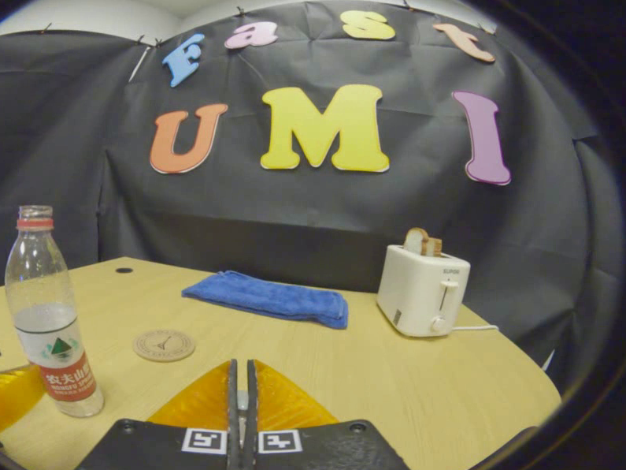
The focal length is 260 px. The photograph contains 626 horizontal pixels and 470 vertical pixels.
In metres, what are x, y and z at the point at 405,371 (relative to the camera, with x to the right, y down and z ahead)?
(0.151, 0.214, 0.302)

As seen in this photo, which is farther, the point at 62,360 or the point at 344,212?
the point at 344,212

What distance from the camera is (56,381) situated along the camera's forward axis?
3.24 inches

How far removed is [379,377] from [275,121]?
2.507ft

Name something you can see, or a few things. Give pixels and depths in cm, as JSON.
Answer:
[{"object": "white toaster", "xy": [422, 290], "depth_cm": 40.0}, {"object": "folded blue towel", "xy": [270, 298], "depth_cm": 50.7}]

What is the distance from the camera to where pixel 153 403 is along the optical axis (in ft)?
0.530

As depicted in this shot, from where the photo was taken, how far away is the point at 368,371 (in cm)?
30.1

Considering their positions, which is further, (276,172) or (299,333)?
(276,172)

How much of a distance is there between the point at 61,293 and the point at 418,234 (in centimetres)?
57.6

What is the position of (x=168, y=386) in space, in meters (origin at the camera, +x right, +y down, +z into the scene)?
(-0.151, 0.194, 0.198)

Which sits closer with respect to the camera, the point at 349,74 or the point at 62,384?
the point at 62,384

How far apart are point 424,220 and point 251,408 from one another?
2.034ft

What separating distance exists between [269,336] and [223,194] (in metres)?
0.517

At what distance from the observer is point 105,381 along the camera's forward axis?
0.163 m

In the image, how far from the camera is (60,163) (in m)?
0.564

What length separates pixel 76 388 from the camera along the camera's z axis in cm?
9.7

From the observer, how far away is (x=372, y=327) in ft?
1.487

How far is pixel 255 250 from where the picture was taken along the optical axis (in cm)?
70.2
